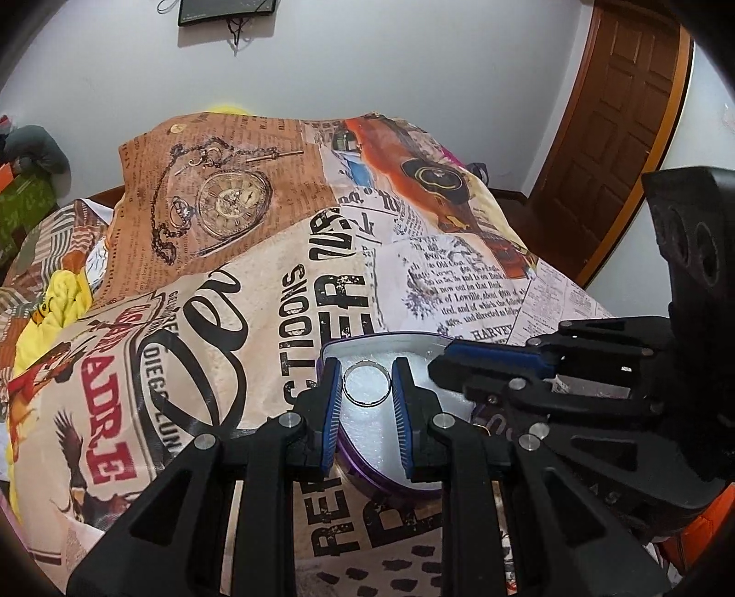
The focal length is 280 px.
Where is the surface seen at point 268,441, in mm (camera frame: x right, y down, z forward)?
(-27, 40, 66)

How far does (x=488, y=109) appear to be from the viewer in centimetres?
132.0

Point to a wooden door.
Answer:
(611, 124)

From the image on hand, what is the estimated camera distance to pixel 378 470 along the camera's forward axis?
4.16 inches

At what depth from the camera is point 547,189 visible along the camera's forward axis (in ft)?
5.491

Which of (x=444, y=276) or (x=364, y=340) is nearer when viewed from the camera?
(x=364, y=340)

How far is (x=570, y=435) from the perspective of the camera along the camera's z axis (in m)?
0.063

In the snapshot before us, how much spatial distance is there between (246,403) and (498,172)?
6.962 ft

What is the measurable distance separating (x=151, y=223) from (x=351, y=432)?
1.452ft

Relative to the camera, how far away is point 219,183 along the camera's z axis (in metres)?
0.391

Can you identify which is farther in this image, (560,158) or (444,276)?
(560,158)

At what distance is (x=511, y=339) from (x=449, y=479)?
18.6 cm

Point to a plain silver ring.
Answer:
[366, 388]

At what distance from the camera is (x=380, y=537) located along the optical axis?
0.099 m

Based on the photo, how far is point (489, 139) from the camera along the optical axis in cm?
150.5

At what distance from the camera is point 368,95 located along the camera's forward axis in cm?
111.4

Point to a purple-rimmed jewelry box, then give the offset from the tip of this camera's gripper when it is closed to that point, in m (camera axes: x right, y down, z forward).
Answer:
(368, 473), offset (0.000, 0.041, -0.027)

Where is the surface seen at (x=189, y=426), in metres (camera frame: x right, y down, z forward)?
(-0.115, 0.085, 0.141)

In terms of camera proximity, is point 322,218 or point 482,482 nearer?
point 482,482

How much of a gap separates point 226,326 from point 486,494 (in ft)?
0.678
